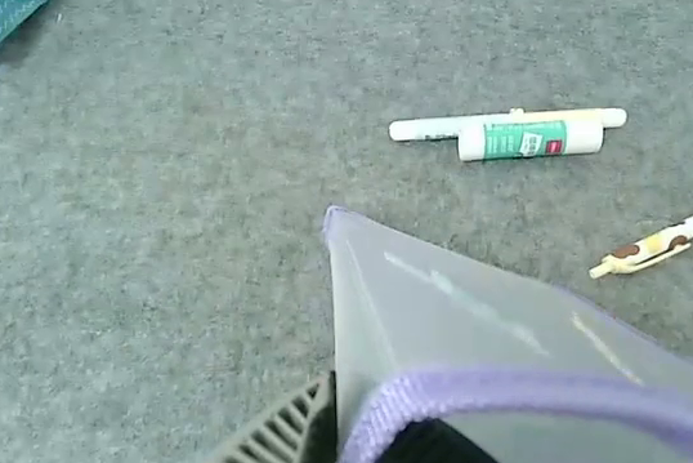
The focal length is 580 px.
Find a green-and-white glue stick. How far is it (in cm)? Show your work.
Position in the image: (510, 139)
Edge pixels: (459, 143), (603, 135)
Span in the image = sqrt((603 - 459)^2 + (143 - 135)^2) = 144 px
Real span ≈ 8.1 cm
Depth = focal length * real span / span in the image = 580 * 8.1 / 144 = 32.6 cm
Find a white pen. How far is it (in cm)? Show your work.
Position in the image: (421, 129)
Edge pixels: (389, 130), (627, 113)
Span in the image = sqrt((627 - 389)^2 + (130 - 113)^2) = 239 px
Real span ≈ 14.1 cm
Depth = focal length * real span / span in the image = 580 * 14.1 / 239 = 34.2 cm
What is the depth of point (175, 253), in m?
0.318
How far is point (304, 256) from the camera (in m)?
0.316
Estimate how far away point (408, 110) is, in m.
0.361
